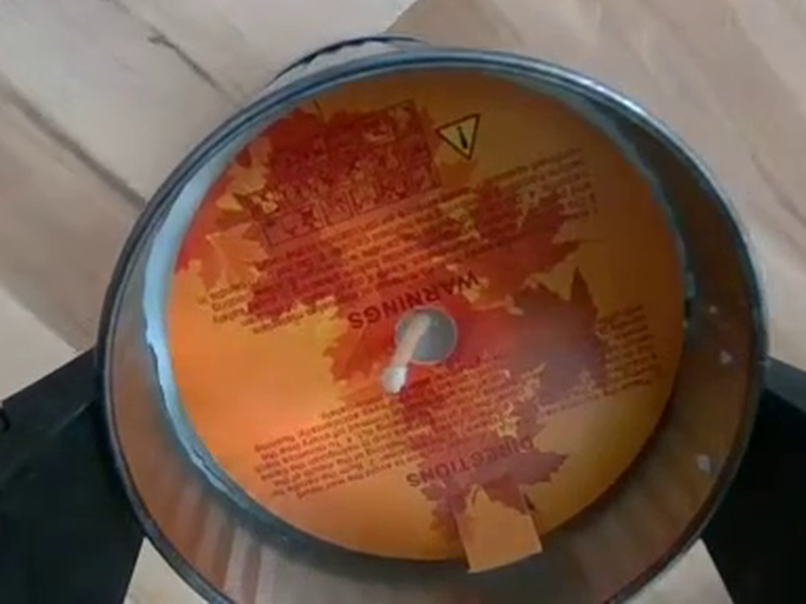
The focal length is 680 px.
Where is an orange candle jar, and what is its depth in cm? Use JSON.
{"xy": [430, 320], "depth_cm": 8.9}
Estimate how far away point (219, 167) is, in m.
0.081
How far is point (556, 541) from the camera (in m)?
0.094
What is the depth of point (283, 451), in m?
0.093
